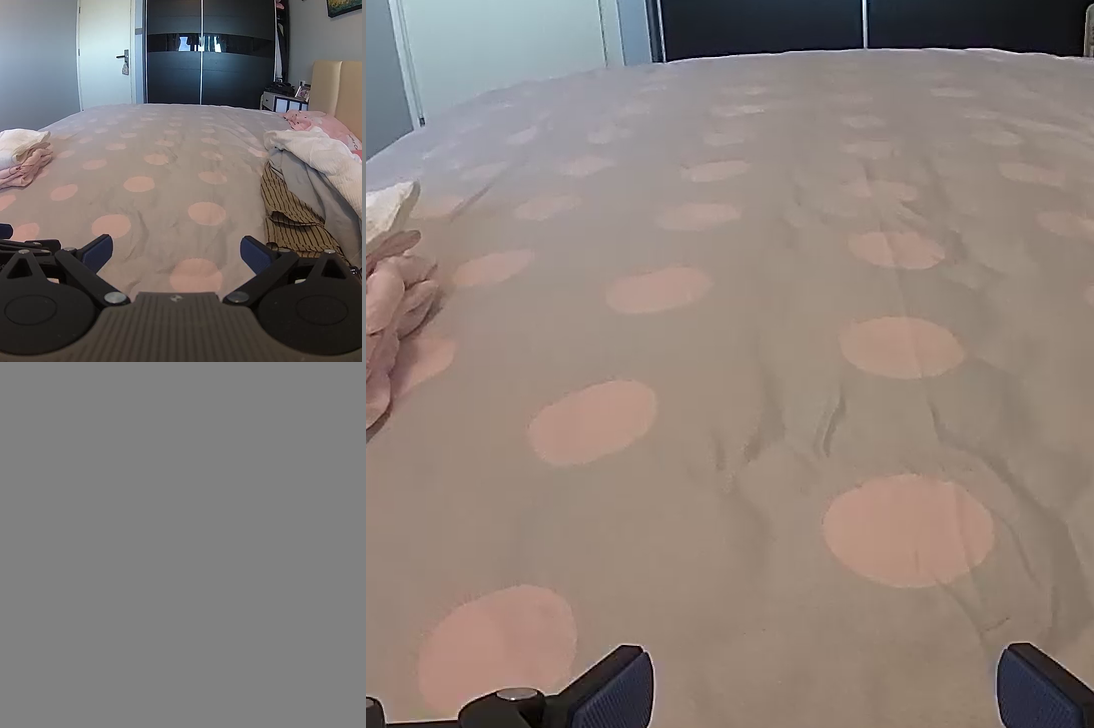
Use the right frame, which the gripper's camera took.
Check whether the distance from the camera to the dotted bedspread seen at (786, 332) exceeds 21 cm. Write 1 for yes and 0 for no. Answer: 1
Say the depth of the spot at pixel (555, 582). (in cm) Use a full sentence. Answer: From the lens, the spot at pixel (555, 582) is about 30.7 cm away.
Tell me if the spot at pixel (719, 139) is farther away than the spot at pixel (508, 450). Write 1 for yes and 0 for no. Answer: 1
Calculate the distance from the spot at pixel (596, 198) to the dotted bedspread seen at (786, 332). (in cm) Use a full sentence. Answer: The vector from the spot at pixel (596, 198) to the dotted bedspread seen at (786, 332) has a length of 36.9 cm.
What distance is the spot at pixel (785, 638) from the camera at? (in cm) Use a full sentence. Answer: From the lens, the spot at pixel (785, 638) is about 26.9 cm away.
